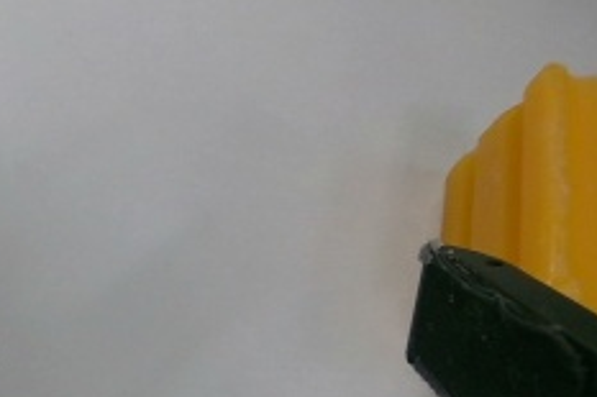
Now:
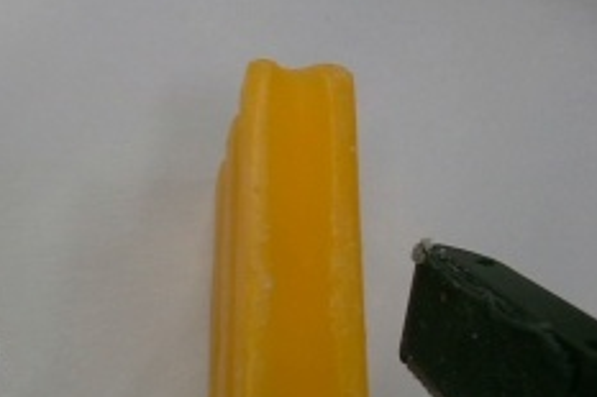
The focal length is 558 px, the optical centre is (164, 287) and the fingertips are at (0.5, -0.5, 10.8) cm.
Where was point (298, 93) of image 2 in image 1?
[583, 90]
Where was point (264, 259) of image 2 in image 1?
[563, 174]
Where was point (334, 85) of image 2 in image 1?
out of view
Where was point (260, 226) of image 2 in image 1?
[560, 156]
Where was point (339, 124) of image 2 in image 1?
out of view
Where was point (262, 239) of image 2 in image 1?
[561, 163]
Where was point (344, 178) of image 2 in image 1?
out of view
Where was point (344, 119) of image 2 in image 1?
out of view
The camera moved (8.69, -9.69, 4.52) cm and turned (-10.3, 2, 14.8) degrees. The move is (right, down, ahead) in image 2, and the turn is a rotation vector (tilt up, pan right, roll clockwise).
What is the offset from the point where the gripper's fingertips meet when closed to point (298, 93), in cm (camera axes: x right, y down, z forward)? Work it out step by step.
Same point in image 1: (583, 90)
Lens distortion: small
Without the rotation = (583, 90) rotated by (10.3, -2, -14.8) degrees = (513, -135)
Parallax in y = -135 - 93 = -228 px
Pixels from centre = -135 - 287 = -422 px
Depth = (focal length × move down - pixels from centre × move ahead) / parallax = (558 × (-9.69) - (-422) × 4.52) / (-228) = (-5407.02 - (-1907.44)) / (-228) = -3499.58 / (-228) = 15.3 cm
Right of the camera = (x - centre x) × depth / focal length = (298 - 164) × 15.3 / 558 = 3.7 cm
Down from the camera = (y - centre y) × depth / focal length = (93 - 287) × 15.3 / 558 = -5.3 cm
From the fingertips = (right, down, depth) - fingertips = (3.7, -5.3, 15.3) - (0.5, -0.5, 10.8) = (3.2, -4.8, 4.5) cm
Would closing now pinch that exact spot? no
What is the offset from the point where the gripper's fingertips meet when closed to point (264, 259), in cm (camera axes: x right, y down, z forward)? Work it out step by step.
Same point in image 1: (563, 174)
Lens distortion: small
Without the rotation = (563, 174) rotated by (10.3, -2, -14.8) degrees = (505, -34)
Parallax in y = -34 - 259 = -293 px
Pixels from centre = -34 - 287 = -321 px
Depth = (focal length × move down - pixels from centre × move ahead) / parallax = (558 × (-9.69) - (-321) × 4.52) / (-293) = (-5407.02 - (-1450.92)) / (-293) = -3956.1 / (-293) = 13.5 cm
Right of the camera = (x - centre x) × depth / focal length = (264 - 164) × 13.5 / 558 = 2.4 cm
Down from the camera = (y - centre y) × depth / focal length = (259 - 287) × 13.5 / 558 = -0.7 cm
From the fingertips = (right, down, depth) - fingertips = (2.4, -0.7, 13.5) - (0.5, -0.5, 10.8) = (1.9, -0.2, 2.7) cm
Would closing now pinch that exact spot? no
